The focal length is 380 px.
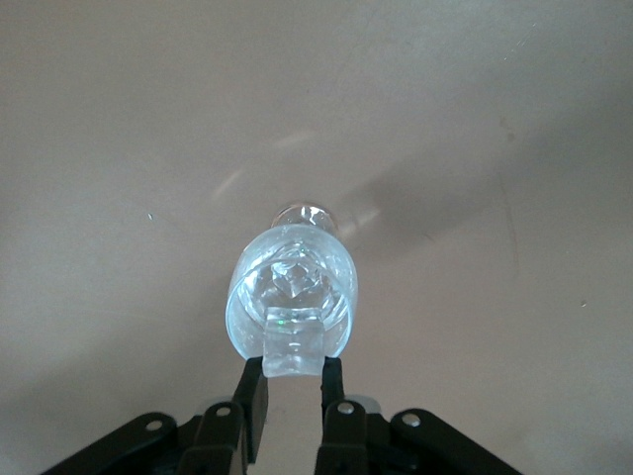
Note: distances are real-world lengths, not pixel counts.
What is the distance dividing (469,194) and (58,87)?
0.400 meters

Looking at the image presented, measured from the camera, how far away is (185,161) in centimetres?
36.6

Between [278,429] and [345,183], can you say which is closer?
[345,183]

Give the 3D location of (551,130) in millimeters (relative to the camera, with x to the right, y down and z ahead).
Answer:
(219, -103, 357)

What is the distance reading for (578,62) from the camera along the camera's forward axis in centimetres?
34.4

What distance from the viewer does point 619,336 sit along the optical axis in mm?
401

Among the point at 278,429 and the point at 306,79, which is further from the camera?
the point at 278,429

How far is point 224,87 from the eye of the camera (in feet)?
1.152

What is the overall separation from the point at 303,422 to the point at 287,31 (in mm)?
400

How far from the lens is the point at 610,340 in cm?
40.2

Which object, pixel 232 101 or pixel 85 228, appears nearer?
pixel 232 101

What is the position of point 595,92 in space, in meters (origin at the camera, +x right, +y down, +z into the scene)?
(0.256, -0.135, 0.350)

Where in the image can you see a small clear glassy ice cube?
(295, 341)

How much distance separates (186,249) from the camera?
38.4 cm

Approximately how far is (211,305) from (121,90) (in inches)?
8.78

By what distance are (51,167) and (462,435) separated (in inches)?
16.42

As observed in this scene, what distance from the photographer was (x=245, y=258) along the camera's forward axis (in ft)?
0.802

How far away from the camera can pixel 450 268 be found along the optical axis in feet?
1.268
